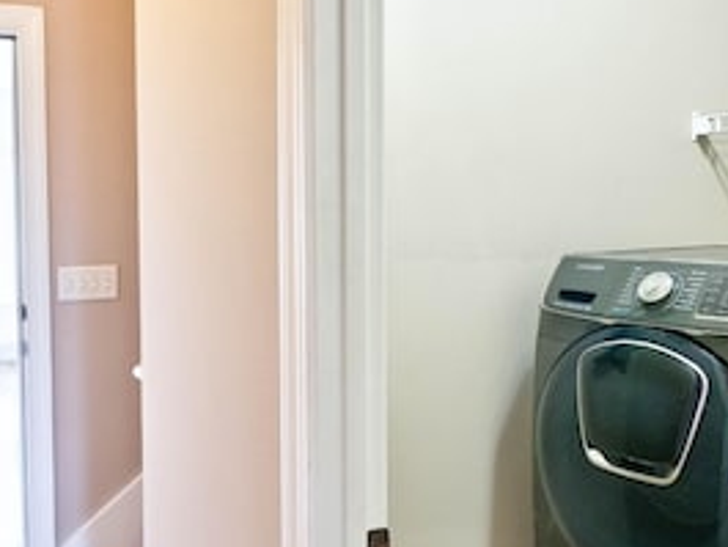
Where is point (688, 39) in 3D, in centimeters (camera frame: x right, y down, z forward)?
(86, -64, 247)

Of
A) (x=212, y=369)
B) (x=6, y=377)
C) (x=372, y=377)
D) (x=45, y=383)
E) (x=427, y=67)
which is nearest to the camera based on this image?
(x=372, y=377)

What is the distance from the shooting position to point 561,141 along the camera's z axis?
2304mm

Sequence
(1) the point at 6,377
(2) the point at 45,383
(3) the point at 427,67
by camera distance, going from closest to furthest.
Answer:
(3) the point at 427,67
(2) the point at 45,383
(1) the point at 6,377

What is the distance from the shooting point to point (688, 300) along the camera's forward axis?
72.0 inches

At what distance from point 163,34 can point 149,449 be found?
3.09ft

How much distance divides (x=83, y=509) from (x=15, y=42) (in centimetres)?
165

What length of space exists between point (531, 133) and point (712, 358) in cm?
76

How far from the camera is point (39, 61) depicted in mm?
2664

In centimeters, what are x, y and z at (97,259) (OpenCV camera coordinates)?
(-95, -5, 285)

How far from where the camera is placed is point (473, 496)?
2250 millimetres

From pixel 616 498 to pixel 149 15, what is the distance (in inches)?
56.7

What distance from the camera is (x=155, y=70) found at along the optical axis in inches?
68.9

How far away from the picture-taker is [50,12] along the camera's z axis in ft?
8.83

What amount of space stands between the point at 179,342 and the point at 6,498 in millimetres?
2965

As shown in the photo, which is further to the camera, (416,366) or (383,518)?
(416,366)

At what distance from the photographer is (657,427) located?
6.06ft

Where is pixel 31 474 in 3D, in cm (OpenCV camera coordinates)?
(-115, 69, 276)

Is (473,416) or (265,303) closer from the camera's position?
(265,303)

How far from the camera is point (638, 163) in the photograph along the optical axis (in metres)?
2.42

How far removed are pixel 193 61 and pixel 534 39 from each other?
102 cm

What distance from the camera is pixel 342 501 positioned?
1274mm

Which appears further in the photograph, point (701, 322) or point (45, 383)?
point (45, 383)
